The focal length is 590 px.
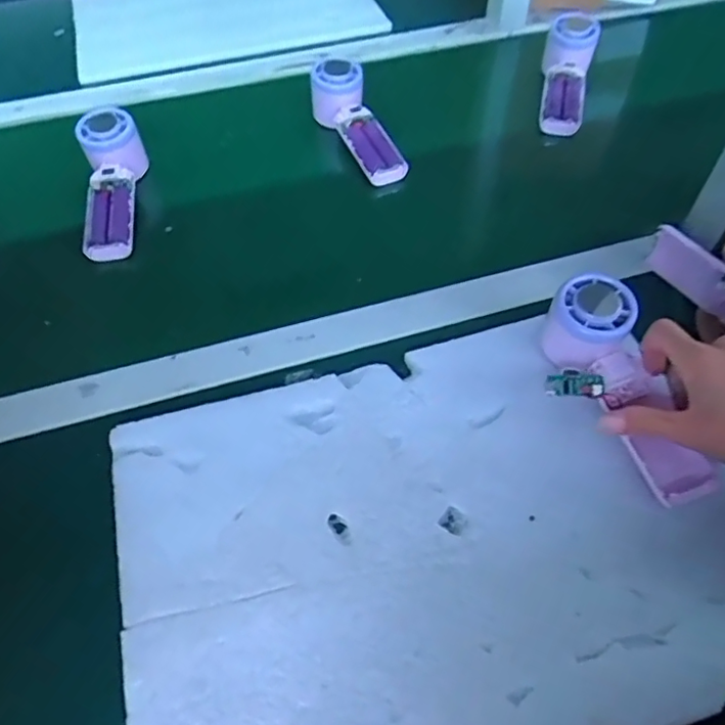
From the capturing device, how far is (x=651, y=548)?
1.202 feet

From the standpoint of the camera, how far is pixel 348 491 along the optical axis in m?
0.396

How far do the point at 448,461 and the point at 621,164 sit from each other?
660mm

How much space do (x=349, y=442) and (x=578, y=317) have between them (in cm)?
18.2

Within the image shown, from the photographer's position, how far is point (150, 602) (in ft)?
1.162

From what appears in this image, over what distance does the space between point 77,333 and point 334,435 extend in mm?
451

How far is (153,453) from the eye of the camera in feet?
1.344

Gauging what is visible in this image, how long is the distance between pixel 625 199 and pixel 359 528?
2.696ft

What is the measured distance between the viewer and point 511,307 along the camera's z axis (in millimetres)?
516

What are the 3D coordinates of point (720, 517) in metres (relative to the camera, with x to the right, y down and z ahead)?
(0.229, 0.100, 0.377)

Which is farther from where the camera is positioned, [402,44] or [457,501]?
[402,44]

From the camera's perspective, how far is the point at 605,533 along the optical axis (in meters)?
0.374

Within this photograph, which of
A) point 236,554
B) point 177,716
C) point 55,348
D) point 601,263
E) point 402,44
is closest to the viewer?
point 177,716

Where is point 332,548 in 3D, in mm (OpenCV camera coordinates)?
(-19, 119, 375)

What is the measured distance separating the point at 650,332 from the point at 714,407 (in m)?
0.070

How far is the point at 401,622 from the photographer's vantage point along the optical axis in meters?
0.347

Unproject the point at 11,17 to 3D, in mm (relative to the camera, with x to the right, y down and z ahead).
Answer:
(-481, -472, 814)

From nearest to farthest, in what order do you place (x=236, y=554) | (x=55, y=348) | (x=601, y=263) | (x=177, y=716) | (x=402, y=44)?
(x=177, y=716) < (x=236, y=554) < (x=601, y=263) < (x=55, y=348) < (x=402, y=44)

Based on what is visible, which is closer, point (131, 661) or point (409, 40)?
point (131, 661)

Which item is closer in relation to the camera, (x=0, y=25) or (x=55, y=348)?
(x=55, y=348)

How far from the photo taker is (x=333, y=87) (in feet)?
2.032

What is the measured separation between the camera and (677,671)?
32.8 cm

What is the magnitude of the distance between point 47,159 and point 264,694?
669mm
